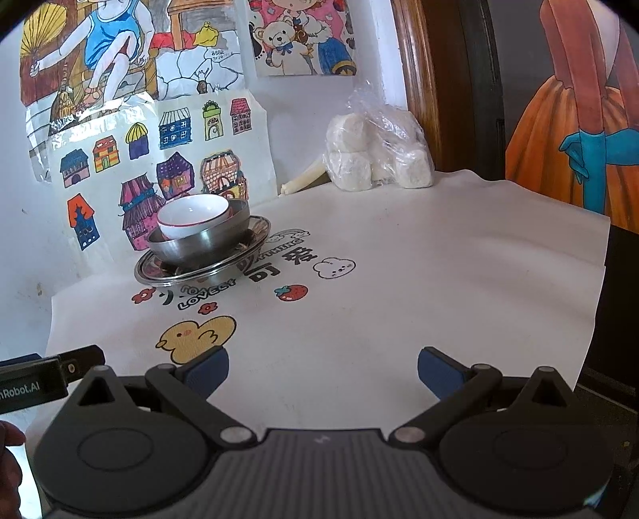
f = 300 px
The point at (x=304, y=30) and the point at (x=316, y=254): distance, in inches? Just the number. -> 19.1
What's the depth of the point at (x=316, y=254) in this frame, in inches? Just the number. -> 12.7
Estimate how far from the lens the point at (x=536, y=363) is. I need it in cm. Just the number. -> 15.1
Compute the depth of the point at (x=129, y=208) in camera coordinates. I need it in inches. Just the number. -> 14.7
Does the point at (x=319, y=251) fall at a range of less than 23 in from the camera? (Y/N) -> Y
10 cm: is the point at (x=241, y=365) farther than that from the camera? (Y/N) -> Y
